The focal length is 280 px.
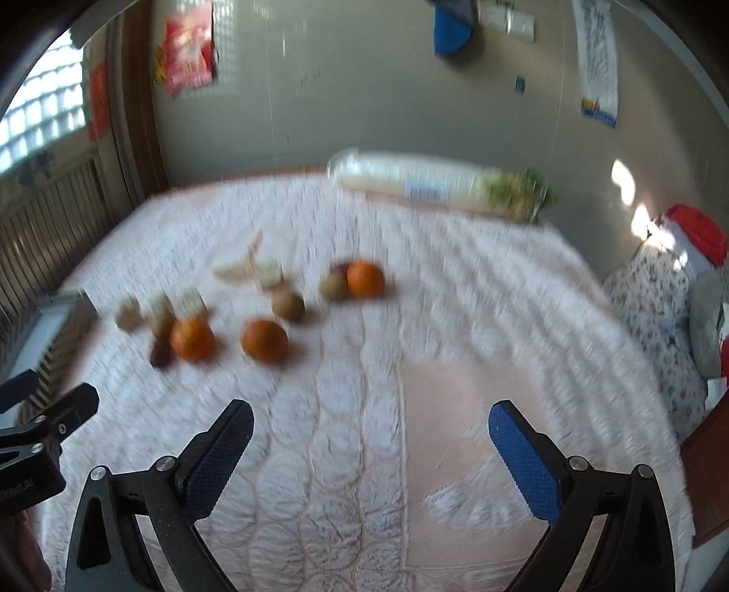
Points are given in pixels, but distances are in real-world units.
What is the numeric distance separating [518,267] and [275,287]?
0.252 m

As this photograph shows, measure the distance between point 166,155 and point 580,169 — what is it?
1.300 meters

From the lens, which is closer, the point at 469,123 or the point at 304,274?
the point at 304,274

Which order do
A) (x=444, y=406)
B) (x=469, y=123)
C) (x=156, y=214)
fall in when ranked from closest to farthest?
(x=444, y=406), (x=156, y=214), (x=469, y=123)

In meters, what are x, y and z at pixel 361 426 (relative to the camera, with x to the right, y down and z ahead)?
(-0.003, 0.061, 0.158)

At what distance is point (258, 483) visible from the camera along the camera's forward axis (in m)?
0.130

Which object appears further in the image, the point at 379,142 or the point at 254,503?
the point at 379,142

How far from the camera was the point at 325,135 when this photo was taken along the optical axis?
0.603 m

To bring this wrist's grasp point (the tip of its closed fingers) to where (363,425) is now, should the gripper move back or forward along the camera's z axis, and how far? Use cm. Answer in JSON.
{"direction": "forward", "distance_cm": 2.9}

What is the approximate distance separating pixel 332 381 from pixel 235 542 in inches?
4.75

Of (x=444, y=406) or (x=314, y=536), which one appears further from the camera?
(x=444, y=406)

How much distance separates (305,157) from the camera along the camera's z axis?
2.114 feet

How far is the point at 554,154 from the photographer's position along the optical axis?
1.935 ft

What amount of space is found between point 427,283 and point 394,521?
19.7 cm

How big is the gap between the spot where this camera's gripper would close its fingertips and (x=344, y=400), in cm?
4.6

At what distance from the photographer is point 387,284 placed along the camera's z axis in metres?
0.251

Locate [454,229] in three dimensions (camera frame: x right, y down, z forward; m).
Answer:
(0.112, -0.118, 0.328)

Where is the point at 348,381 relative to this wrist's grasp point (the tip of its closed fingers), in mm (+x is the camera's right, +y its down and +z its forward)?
(-13, 2, 51)

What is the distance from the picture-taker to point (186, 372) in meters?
0.181

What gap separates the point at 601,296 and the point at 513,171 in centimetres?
60.8

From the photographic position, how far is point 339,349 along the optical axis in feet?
0.656

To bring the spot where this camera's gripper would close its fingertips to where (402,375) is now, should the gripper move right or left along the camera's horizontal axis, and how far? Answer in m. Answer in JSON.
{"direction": "right", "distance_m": 0.023}

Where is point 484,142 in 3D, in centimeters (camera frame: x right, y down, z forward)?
(32.3, -49.4, 60.2)

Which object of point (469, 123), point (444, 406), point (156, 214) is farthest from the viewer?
point (469, 123)

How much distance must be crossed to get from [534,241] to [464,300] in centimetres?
18.4

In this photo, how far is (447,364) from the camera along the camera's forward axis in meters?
0.189

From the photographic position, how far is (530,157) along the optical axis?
61.4 centimetres
